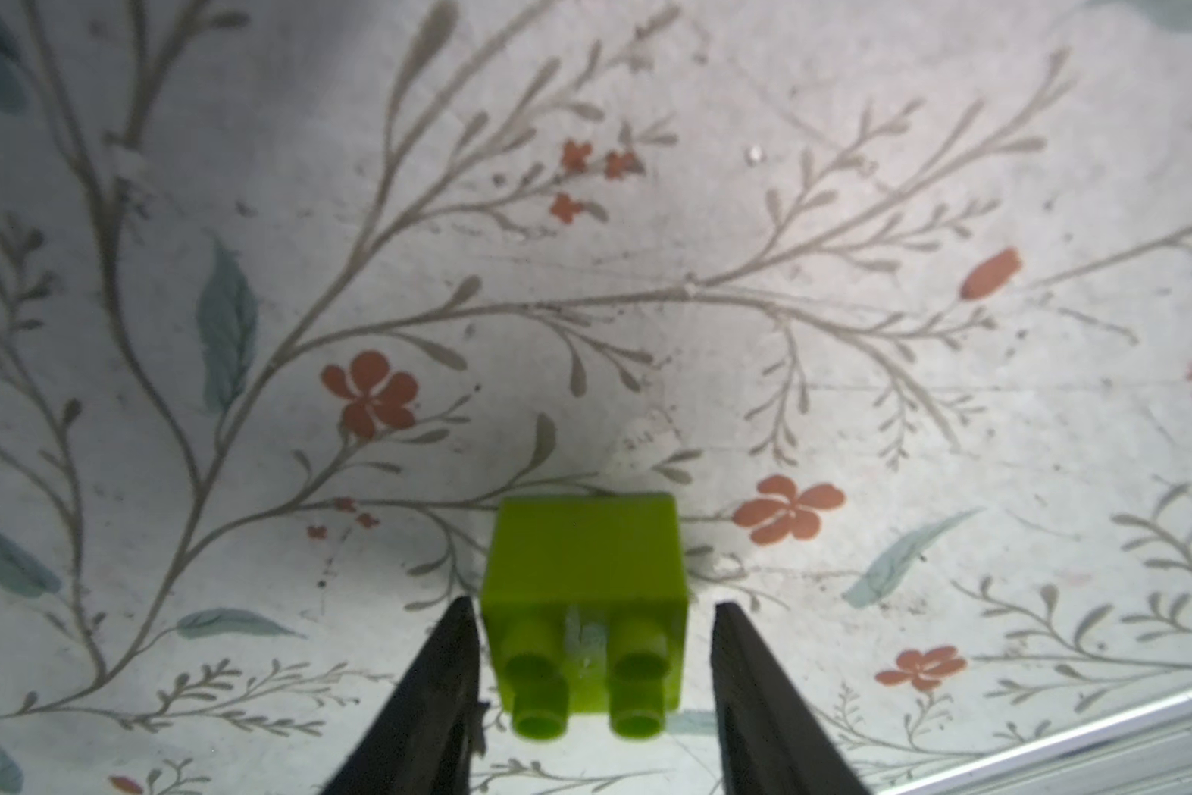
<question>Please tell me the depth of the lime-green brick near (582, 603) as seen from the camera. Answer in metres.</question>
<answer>The lime-green brick near (582, 603) sits about 0.075 metres away.</answer>
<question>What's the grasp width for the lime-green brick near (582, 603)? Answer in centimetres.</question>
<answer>roughly 3.0 centimetres</answer>
